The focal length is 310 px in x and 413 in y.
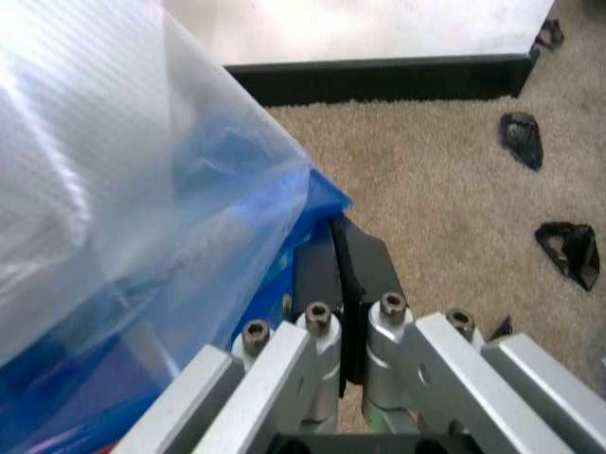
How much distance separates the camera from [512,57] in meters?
0.40

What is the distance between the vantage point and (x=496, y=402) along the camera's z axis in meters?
0.06

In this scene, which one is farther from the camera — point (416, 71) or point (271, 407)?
point (416, 71)

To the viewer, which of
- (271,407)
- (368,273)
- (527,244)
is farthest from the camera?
(527,244)

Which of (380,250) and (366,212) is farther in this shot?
(366,212)

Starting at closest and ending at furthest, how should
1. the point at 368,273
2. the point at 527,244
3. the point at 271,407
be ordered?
the point at 271,407 < the point at 368,273 < the point at 527,244

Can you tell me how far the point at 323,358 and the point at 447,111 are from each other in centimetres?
42.5

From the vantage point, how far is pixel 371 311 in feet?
0.29

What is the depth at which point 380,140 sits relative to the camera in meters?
0.41

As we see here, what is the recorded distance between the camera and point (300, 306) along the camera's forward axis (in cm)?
9.3

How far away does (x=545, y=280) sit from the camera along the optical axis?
31.0cm

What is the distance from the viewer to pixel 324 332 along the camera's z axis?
85 millimetres

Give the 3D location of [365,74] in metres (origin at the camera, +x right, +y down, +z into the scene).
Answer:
(0.088, -0.156, 0.410)

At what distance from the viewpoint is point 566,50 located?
481 mm

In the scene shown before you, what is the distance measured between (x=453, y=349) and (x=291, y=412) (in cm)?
3.9

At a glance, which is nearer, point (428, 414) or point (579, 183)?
point (428, 414)

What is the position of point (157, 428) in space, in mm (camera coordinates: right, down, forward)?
(-28, 29, 60)

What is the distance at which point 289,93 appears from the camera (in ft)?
1.39

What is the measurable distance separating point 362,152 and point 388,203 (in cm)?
6.7

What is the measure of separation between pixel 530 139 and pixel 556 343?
8.26 inches

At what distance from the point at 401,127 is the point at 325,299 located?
365 millimetres

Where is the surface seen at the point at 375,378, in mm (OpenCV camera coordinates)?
(22, 33, 91)

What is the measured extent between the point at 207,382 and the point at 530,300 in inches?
13.41
